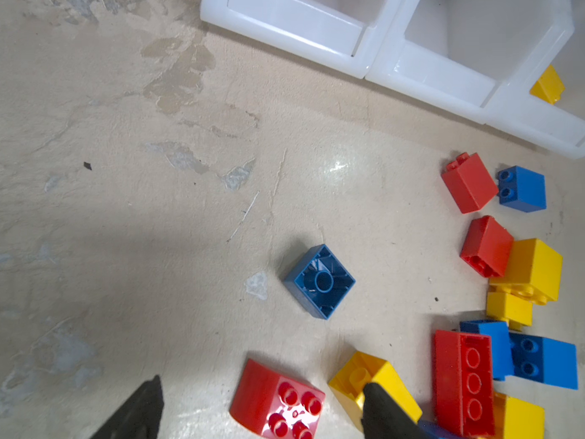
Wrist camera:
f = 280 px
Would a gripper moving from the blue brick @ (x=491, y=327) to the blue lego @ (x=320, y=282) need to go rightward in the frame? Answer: No
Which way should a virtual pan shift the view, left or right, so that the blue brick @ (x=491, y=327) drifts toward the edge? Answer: Left
